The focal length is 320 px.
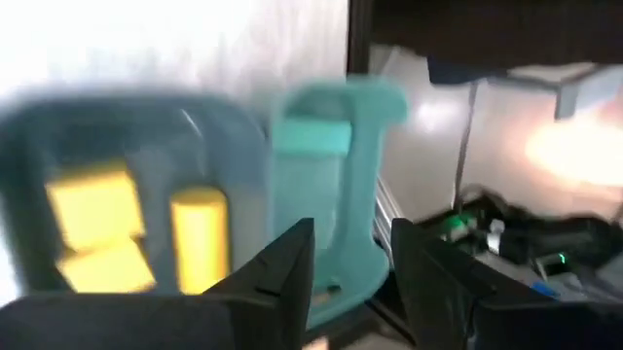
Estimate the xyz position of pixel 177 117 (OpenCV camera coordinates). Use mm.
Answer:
(-78, -35, 179)

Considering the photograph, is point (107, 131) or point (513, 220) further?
point (513, 220)

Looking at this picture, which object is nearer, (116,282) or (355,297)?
(116,282)

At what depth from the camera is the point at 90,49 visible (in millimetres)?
150

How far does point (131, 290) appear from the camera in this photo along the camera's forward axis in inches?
6.40

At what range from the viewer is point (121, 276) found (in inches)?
6.15

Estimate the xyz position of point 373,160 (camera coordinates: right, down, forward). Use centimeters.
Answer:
(4.4, -1.3, 23.4)

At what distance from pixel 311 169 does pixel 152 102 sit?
0.381 feet

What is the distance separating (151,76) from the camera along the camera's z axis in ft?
0.55

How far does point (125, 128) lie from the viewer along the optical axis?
167mm

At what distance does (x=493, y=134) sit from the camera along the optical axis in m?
1.84

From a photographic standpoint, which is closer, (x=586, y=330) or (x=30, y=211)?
(x=586, y=330)

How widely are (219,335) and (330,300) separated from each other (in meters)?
0.21

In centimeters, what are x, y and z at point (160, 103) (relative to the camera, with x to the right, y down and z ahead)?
(-8.5, -4.1, 17.2)

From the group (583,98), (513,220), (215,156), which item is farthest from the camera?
(583,98)

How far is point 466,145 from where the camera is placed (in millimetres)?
1721

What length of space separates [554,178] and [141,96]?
2.95 meters

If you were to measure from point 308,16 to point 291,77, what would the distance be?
41mm

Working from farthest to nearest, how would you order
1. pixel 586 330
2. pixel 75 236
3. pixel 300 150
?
1. pixel 300 150
2. pixel 75 236
3. pixel 586 330

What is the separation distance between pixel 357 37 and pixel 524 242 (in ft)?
1.01

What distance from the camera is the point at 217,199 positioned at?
0.598 ft

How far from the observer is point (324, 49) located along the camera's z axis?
22.3 cm

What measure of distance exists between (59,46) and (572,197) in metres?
2.80
